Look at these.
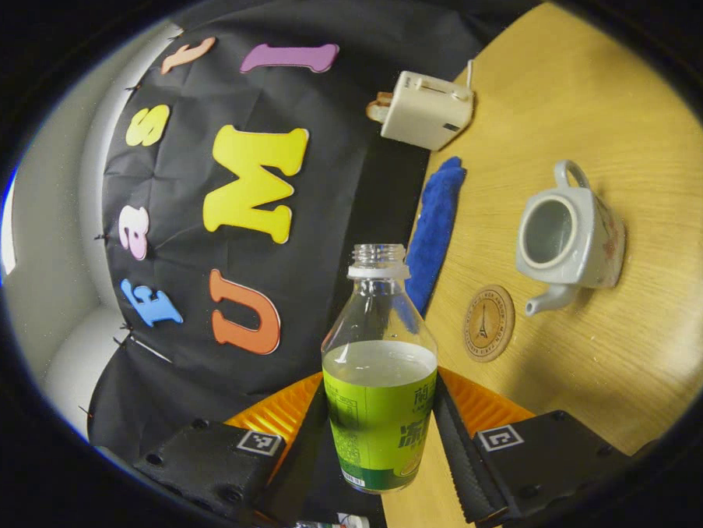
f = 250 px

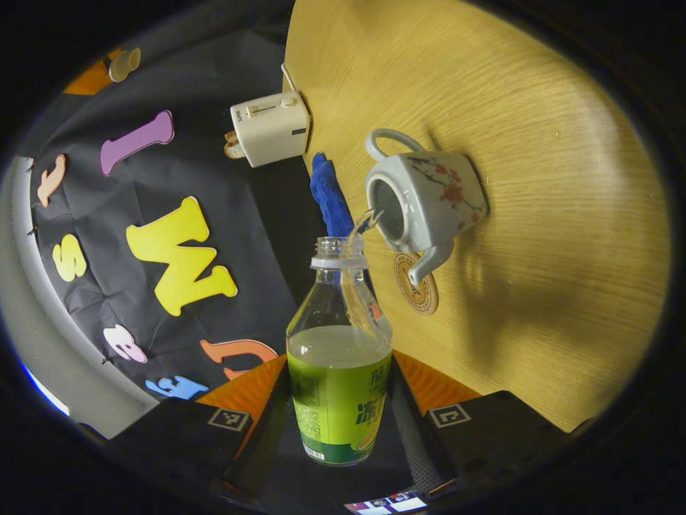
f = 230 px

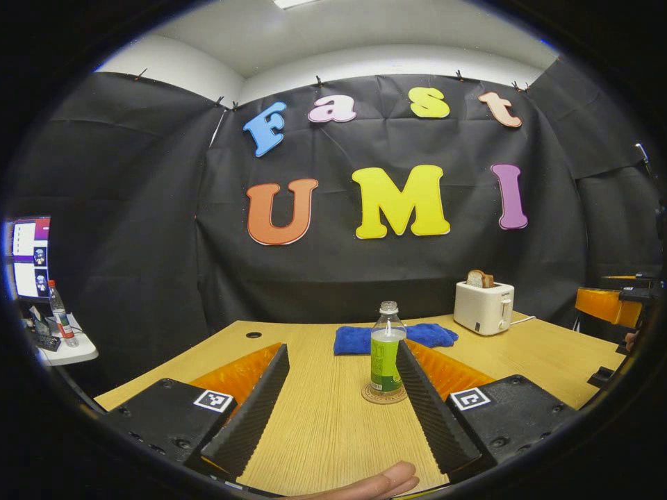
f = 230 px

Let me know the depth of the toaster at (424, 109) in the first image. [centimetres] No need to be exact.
32
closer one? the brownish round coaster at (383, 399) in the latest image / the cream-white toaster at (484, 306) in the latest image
brownish round coaster
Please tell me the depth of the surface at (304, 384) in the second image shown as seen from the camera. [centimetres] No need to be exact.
9
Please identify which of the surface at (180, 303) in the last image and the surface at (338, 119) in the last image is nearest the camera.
surface at (180, 303) in the last image
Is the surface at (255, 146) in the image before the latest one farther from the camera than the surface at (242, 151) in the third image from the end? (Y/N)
N
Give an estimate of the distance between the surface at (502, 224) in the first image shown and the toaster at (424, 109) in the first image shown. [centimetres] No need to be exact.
26
